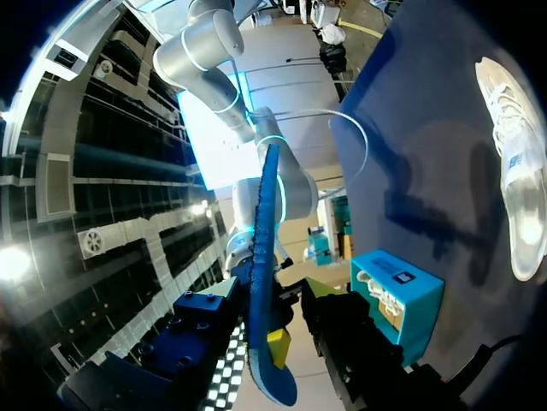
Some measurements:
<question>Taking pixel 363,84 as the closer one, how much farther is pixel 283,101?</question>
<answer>1.47 m</answer>
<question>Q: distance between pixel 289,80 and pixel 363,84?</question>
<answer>1.84 m</answer>
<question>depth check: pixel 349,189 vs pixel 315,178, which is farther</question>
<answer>pixel 315,178</answer>
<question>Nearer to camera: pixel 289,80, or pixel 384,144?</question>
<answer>pixel 384,144</answer>
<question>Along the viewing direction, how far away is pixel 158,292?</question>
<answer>3.82 m</answer>
